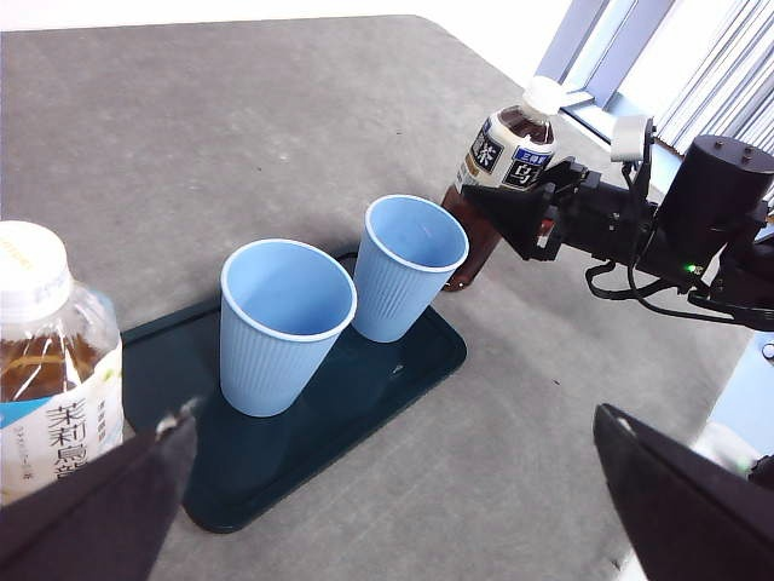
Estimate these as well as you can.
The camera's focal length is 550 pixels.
**Ignoring left-right and up-down, how far ahead of the fingers along the gripper's axis is the tray at column 254, row 460 in inches? Return JSON.**
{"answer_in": 7.9}

**To aim at the cap at column 36, row 281, where should the TCP go, across and up or down in inches? Return JSON. Use signs: + is left and up.**
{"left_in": 4.4, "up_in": 0.6}

**Determine if the end effector, advanced 5 inches along its pointing direction, would still be short of the cap at column 36, row 281. Return JSON.**
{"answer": false}

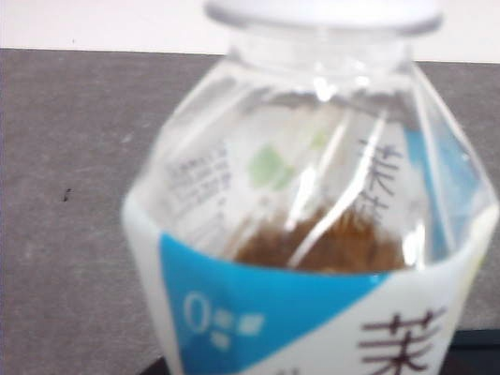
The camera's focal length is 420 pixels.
**Ignoring left-right and up-down, how far ahead of the fingers along the gripper's axis is the bottle at column 310, row 211 in inches? Return JSON.**
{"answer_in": 4.1}

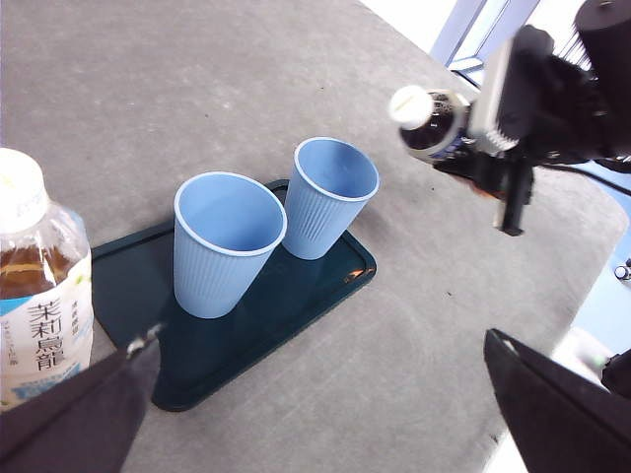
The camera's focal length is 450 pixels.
**Ignoring left-right and up-down, how far ahead of the fingers along the gripper's axis is the tray at column 204, row 354 in inches? Return JSON.**
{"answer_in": 8.1}

